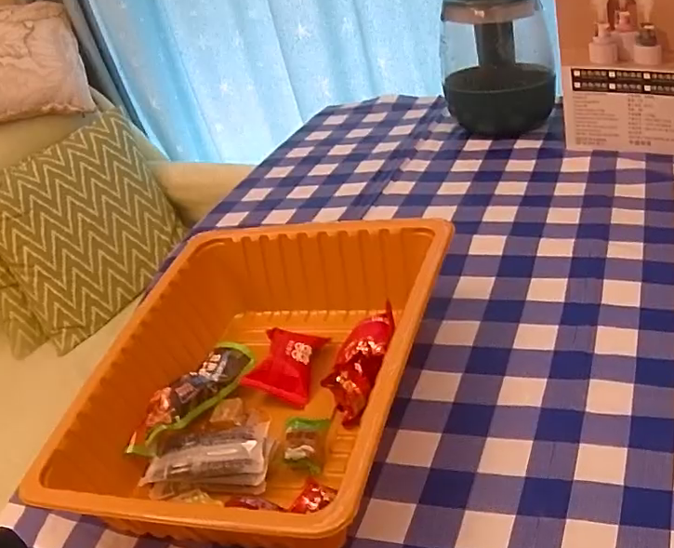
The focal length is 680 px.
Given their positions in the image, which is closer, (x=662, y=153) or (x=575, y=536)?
(x=575, y=536)

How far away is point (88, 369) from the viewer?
122.8 cm

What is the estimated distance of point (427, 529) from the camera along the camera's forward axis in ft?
1.179

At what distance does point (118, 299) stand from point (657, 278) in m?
1.102

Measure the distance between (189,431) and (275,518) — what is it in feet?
0.547

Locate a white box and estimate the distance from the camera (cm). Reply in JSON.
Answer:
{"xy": [624, 74], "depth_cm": 64.6}

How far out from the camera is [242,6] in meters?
1.323

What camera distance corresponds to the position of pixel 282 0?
1.220m

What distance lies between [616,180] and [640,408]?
311mm

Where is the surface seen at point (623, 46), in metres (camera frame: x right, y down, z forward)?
(0.270, -0.240, 0.632)

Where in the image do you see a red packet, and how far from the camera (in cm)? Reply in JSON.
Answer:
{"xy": [291, 365], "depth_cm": 47.4}

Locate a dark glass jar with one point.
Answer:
(494,65)

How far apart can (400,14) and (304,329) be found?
0.771m

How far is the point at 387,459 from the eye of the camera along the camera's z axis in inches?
16.22

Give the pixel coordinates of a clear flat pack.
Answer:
(217, 461)

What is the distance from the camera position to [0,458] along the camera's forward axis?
108.9 cm

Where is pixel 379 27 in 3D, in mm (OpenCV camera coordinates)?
(60, -435, 1167)

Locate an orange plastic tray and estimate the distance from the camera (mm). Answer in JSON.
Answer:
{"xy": [310, 247], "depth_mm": 541}

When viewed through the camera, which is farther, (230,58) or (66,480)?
(230,58)

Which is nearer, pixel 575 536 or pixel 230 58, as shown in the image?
pixel 575 536

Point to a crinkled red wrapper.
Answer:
(361,365)

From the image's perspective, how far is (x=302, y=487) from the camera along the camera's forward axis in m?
0.406

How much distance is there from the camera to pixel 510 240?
0.578 metres
